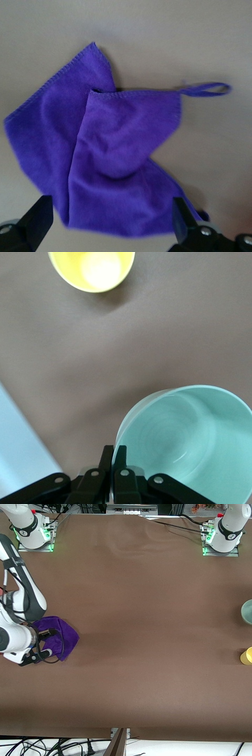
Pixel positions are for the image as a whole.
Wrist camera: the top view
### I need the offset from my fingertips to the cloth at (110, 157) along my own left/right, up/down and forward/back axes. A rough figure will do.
1 cm left, 2 cm up and 6 cm forward

